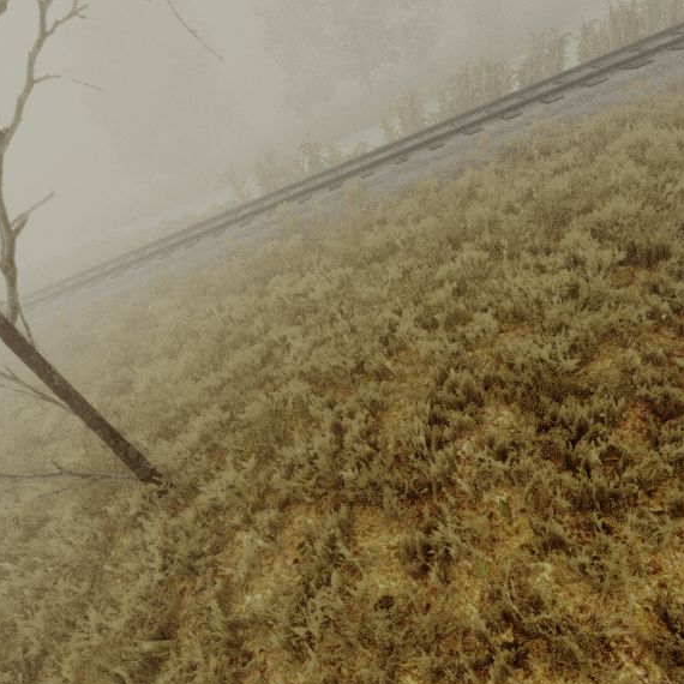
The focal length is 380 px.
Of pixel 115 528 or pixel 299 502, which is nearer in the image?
pixel 299 502

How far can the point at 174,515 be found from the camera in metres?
4.50

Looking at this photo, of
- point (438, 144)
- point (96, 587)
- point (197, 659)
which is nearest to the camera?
point (197, 659)

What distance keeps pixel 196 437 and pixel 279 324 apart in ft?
8.57

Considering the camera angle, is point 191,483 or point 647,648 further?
point 191,483

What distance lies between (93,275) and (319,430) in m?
14.1

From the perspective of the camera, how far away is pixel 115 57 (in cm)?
2867

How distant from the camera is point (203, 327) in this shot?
782cm

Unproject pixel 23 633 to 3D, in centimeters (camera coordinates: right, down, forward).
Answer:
(-278, 254, 332)

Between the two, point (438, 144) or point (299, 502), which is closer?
point (299, 502)

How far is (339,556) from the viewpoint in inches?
124

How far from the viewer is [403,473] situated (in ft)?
11.3

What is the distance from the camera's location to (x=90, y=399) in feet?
21.2

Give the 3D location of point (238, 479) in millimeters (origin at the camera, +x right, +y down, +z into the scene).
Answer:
(-1121, 1483, 4127)

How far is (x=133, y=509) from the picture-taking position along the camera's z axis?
14.0 ft

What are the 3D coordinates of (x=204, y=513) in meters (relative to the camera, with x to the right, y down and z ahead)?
(-1.51, 1.88, 4.20)

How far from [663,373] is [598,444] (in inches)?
44.5

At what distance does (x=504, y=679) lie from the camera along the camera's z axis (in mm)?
2386

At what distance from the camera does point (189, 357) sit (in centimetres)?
631

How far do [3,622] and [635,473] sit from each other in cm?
616

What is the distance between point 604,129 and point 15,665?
11917 mm

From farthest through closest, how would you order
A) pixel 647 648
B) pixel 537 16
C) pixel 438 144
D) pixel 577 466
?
pixel 537 16 > pixel 438 144 > pixel 577 466 > pixel 647 648

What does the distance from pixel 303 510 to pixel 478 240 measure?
4927 millimetres
